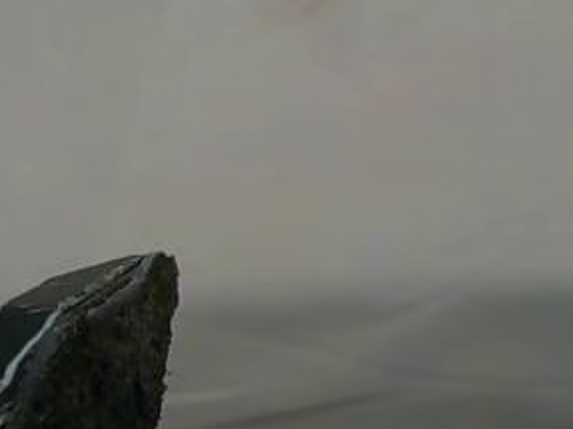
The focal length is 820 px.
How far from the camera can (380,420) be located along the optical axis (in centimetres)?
23.2

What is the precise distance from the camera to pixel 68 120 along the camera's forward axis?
251 mm

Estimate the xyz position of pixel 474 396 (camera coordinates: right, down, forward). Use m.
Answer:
(0.050, 0.049, 0.217)

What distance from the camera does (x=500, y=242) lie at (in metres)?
0.197

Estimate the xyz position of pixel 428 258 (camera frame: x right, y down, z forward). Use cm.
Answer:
(3.5, 1.1, 20.1)

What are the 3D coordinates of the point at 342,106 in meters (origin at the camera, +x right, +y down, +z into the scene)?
(0.016, -0.030, 0.228)

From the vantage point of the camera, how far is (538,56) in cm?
22.0

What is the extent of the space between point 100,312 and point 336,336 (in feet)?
0.440

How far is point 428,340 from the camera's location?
207 millimetres

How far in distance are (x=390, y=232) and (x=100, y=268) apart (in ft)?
0.382

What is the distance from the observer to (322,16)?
24.8 cm

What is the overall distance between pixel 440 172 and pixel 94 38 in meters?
0.125

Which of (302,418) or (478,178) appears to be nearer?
(478,178)

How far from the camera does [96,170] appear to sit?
9.35 inches

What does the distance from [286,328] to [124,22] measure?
0.389 ft

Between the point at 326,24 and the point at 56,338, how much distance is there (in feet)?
0.615

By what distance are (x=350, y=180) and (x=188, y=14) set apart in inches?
3.41

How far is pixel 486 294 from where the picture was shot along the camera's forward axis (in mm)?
197

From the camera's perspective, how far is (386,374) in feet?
0.713
